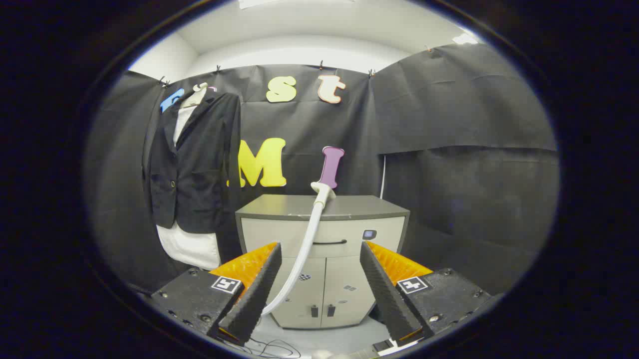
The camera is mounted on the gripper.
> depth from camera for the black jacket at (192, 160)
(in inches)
I'd estimate 16.9 in.
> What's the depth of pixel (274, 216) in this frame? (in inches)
About 15.9 in.
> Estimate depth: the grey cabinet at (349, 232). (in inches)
The grey cabinet at (349, 232) sits about 16.7 in away.
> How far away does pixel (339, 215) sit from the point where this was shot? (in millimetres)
It's about 423 mm away.
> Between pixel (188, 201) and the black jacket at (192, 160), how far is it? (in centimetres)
Roughly 17.1 cm in a straight line.
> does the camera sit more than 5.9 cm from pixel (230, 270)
Yes.
